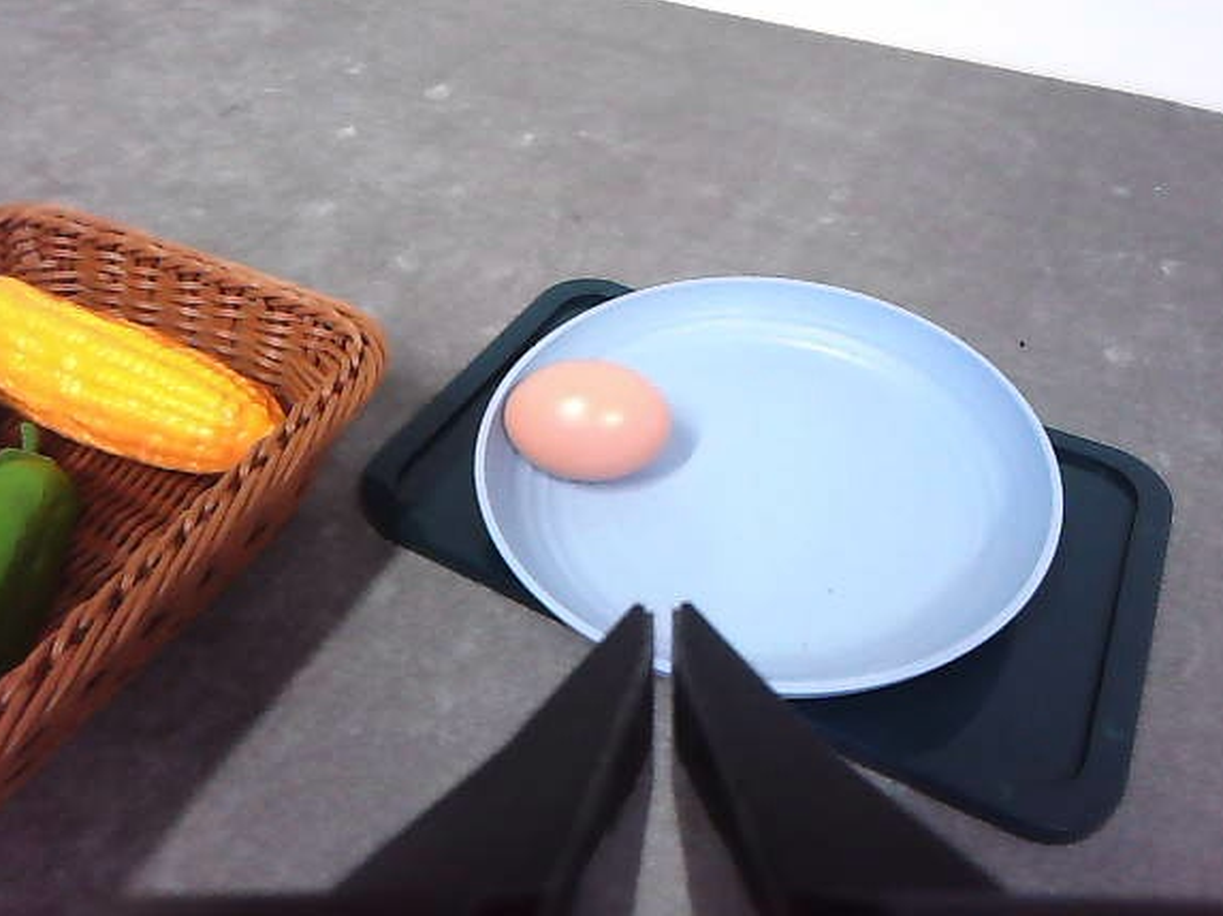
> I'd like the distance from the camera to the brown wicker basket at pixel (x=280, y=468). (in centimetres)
I'd say 28.5 centimetres.
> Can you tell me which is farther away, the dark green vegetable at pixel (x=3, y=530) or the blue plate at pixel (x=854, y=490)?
Farther: the blue plate
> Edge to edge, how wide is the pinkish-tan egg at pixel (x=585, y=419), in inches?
I'd say 2.3 inches.
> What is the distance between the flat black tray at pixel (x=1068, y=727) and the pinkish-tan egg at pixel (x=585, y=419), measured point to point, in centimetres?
17.8 centimetres
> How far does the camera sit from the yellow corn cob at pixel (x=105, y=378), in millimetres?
It's 321 millimetres away.
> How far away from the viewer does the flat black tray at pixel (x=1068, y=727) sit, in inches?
Close to 11.5 inches.
